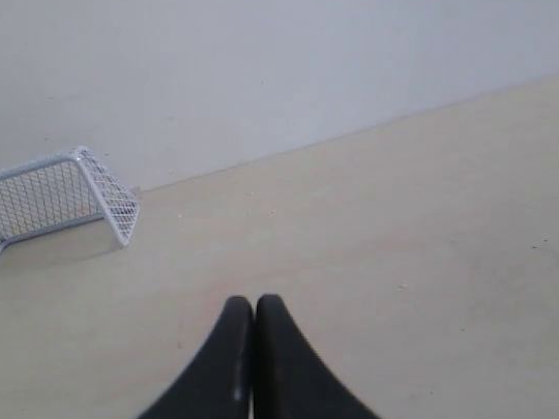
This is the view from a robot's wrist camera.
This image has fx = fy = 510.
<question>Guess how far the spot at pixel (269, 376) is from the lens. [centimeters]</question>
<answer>It's 8.5cm away.</answer>
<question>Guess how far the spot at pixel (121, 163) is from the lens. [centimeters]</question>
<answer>It's 65.8cm away.</answer>
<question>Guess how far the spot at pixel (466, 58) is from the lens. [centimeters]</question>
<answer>It's 61.4cm away.</answer>
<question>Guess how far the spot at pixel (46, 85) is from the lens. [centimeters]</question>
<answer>It's 59.0cm away.</answer>
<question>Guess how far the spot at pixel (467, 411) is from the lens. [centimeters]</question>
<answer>It's 30.9cm away.</answer>
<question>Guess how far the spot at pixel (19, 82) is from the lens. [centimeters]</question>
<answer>It's 58.5cm away.</answer>
